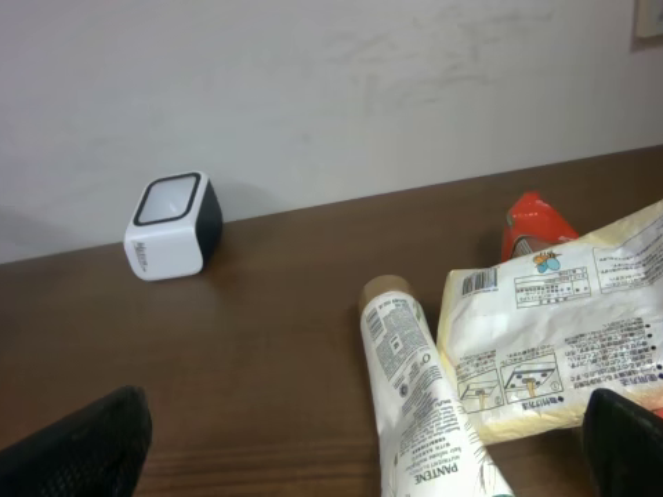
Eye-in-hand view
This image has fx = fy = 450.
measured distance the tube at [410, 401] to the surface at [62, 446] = 20.4 cm
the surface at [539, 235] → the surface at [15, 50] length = 63.6 cm
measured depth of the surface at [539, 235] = 34.6 cm
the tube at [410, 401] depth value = 24.9 cm
